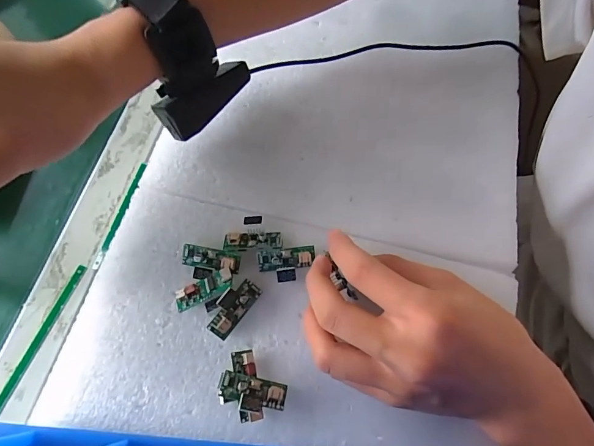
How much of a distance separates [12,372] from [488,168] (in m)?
0.363

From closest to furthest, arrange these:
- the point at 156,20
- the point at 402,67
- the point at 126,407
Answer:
1. the point at 156,20
2. the point at 126,407
3. the point at 402,67

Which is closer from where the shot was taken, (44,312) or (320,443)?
(320,443)

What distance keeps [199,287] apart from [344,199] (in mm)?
116

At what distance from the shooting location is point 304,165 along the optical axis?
0.287m

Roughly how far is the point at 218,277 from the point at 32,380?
144 millimetres

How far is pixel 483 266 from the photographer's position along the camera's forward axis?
0.255 meters

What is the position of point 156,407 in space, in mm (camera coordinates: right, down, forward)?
(-81, 107, 227)

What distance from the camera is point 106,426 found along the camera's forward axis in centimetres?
22.4

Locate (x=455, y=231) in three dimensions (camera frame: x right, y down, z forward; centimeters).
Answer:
(11.4, 0.6, 26.4)

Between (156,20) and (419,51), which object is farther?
(419,51)

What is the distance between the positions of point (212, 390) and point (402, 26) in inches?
14.29

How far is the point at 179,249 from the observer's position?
26.4 cm

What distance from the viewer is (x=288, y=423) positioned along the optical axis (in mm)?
221

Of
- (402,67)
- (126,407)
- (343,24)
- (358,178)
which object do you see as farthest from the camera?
(343,24)

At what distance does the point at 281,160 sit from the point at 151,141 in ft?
0.402

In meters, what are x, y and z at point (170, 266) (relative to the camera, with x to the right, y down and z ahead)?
(-0.083, 0.029, 0.259)

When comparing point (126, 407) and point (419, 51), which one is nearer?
point (126, 407)

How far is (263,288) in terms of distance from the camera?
253 millimetres

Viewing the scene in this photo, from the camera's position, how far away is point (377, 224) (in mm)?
267

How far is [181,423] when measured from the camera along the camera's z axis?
22.4cm

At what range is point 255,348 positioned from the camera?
0.785 feet
